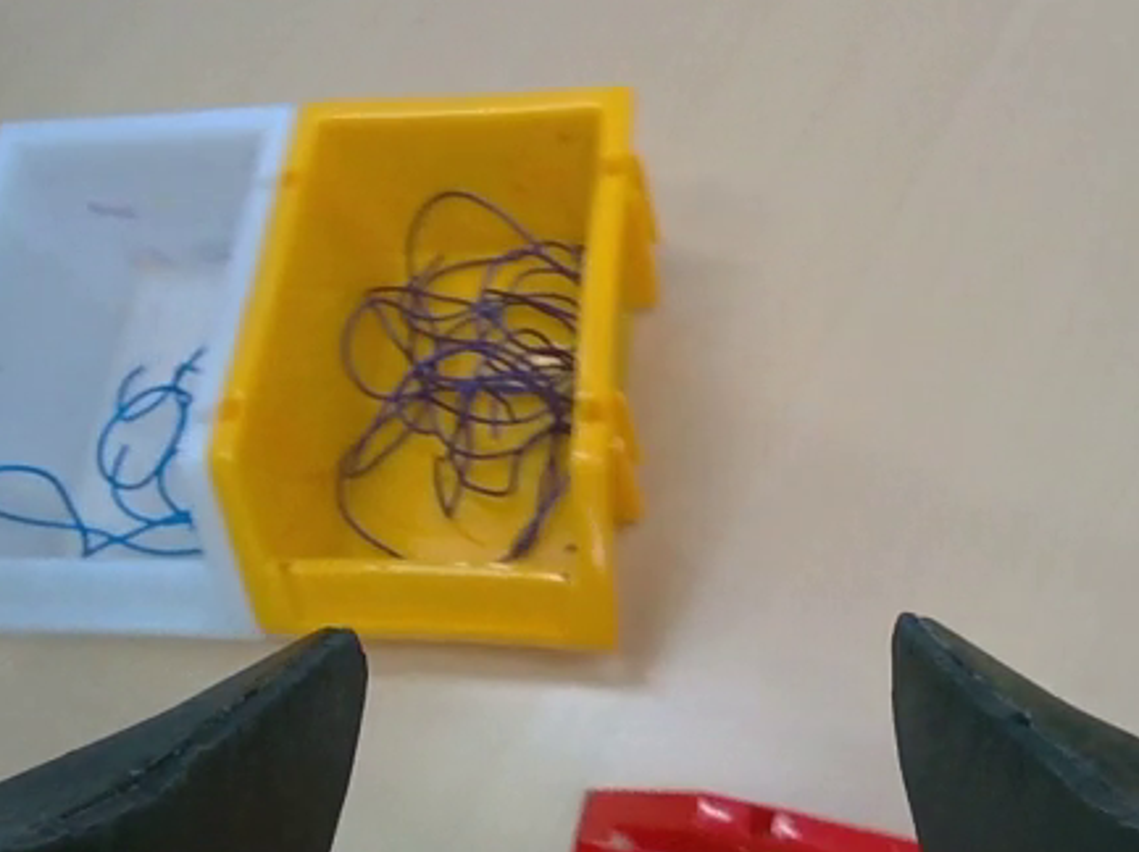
(1) how big is the yellow bin near <545, 153> lengthwise
Give it in meters.
Solution: around 0.179 m
(2) From this photo, how wide is the yellow bin near <545, 153>? Give it in meters.
Solution: around 0.122 m
(3) Which is further off, the red tray or the white bin near <103, 259>?
Solution: the white bin
